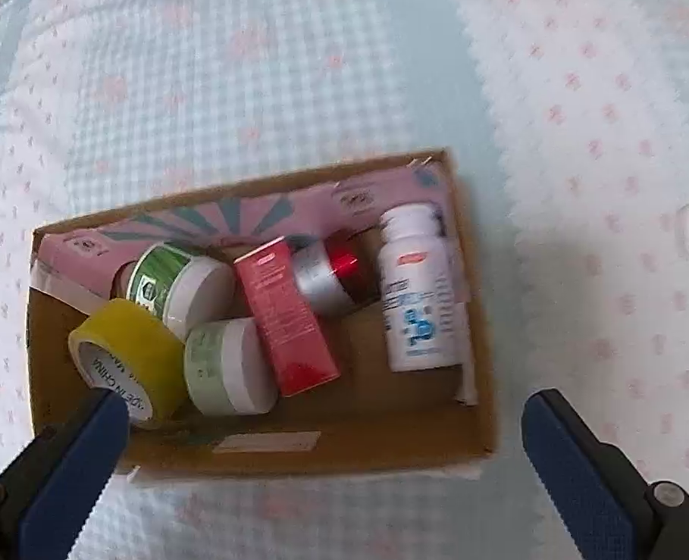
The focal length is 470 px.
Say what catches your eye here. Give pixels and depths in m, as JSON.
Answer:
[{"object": "open cardboard box", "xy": [481, 411], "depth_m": 0.227}, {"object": "yellow tape roll", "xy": [128, 358], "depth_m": 0.283}, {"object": "white bottle", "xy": [415, 286], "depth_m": 0.288}, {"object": "green-labelled jar", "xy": [177, 286], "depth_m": 0.305}, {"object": "pale green jar", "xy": [227, 364], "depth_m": 0.289}, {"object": "red carton", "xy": [288, 323], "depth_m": 0.312}]

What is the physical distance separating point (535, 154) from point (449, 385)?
0.183 meters

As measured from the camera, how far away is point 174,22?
43.2cm

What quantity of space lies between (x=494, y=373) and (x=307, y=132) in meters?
0.241

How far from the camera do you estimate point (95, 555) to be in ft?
1.167

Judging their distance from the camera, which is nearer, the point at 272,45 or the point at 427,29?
the point at 427,29

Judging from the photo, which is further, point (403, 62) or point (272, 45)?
point (272, 45)

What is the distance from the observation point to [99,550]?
35.6 cm

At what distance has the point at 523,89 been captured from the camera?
0.334 metres

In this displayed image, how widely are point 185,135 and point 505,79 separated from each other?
0.291 metres

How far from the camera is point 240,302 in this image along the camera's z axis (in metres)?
0.345

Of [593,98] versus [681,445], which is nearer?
[681,445]

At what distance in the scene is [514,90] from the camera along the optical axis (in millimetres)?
336

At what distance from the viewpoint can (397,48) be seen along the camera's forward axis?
36.5 cm

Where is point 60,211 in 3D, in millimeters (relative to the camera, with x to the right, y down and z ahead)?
(-304, -72, 430)

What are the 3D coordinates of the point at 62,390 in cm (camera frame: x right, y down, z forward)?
(-22.1, 9.0, 31.3)

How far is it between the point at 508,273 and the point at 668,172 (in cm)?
16.2

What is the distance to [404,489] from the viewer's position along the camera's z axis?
1.012 ft
